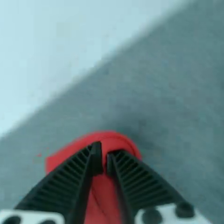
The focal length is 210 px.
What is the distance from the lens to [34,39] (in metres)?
0.40

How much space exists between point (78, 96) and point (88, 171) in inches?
15.46

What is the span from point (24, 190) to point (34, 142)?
3.92 inches

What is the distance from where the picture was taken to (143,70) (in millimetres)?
492

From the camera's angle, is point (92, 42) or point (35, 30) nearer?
point (35, 30)

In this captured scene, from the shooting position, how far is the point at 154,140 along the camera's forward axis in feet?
1.26

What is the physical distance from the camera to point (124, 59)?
1.732ft

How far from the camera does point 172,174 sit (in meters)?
0.34

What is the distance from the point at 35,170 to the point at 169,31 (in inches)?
18.13

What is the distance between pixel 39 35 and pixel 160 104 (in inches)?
10.64

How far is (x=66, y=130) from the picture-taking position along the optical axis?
446mm

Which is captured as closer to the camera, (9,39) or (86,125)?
(9,39)

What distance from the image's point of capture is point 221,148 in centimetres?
34.7

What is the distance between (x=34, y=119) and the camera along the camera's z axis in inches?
19.16

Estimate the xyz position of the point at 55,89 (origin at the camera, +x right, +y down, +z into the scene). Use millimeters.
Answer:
(-132, -53, 494)

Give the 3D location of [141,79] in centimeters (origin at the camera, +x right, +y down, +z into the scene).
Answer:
(6.6, -7.4, 47.7)

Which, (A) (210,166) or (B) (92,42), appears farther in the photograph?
(B) (92,42)
